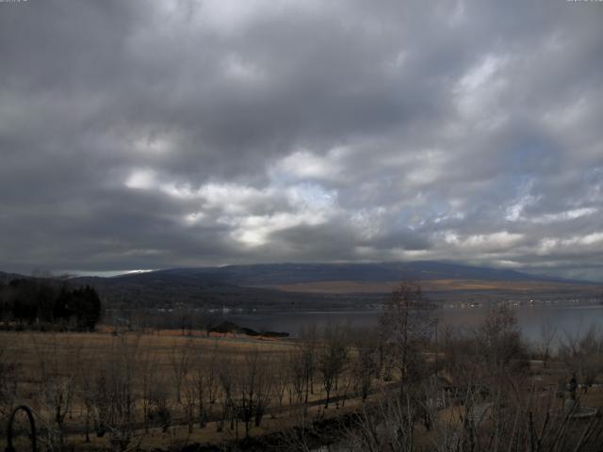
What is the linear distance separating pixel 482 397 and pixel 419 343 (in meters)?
10.3

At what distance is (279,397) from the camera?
108 ft

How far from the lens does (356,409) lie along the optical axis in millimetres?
31281

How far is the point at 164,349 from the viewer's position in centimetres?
5656

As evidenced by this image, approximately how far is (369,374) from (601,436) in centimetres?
2512

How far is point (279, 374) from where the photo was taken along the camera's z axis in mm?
33688

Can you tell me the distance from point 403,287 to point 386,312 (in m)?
1.68

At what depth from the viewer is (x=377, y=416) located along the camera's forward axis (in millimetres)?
18562

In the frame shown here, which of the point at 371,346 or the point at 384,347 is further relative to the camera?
the point at 371,346

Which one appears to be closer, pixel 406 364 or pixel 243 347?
pixel 406 364

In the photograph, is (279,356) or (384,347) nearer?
(384,347)

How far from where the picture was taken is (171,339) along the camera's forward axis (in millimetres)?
69312

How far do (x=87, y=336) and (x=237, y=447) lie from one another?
4588 cm

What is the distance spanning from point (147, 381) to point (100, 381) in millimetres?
3977

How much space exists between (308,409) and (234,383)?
5779 mm

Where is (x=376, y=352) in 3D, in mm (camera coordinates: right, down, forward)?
(5507, 9317, 40906)

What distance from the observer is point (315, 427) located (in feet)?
94.0

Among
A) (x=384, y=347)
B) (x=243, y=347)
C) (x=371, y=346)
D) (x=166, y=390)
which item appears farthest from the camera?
(x=243, y=347)

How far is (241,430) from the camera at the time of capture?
27109 millimetres

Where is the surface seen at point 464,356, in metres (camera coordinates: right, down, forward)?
(10.41, 8.36, 35.62)

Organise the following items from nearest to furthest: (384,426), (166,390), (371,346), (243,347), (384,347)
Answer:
(384,426)
(166,390)
(384,347)
(371,346)
(243,347)

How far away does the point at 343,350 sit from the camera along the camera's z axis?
3900 cm

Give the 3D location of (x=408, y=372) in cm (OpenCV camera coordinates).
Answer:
(599, 821, 3117)
